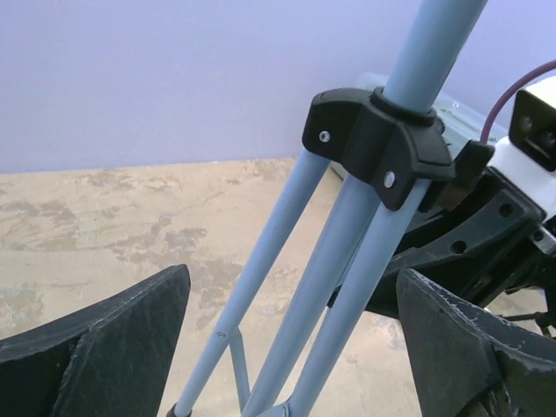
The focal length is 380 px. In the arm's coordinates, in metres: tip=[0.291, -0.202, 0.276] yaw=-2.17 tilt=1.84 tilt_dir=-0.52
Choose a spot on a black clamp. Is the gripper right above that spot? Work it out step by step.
Black clamp: at (382, 140)
Going straight down, the gripper lands: below the image
Offset right in the image: about 0.020 m
Offset up in the image: about 0.022 m
Image right, in the arm's axes = (cos(yaw), sin(yaw)) = (cos(-2.17), sin(-2.17)) = (-0.564, -0.826)
Image up, in the arm's axes = (-sin(yaw), cos(yaw)) = (0.826, -0.564)
Move = offset right * image right + offset up * image up = 0.020 * (-0.564, -0.826) + 0.022 * (0.826, -0.564) = (0.007, -0.029) m
New position = tip + move = (0.291, -0.202) + (0.007, -0.029) = (0.298, -0.231) m
Length of the move = sqrt(0.007^2 + (-0.029)^2) = 0.030 m
Lined up (within 0.02 m)? 0.030 >= 0.02, so no
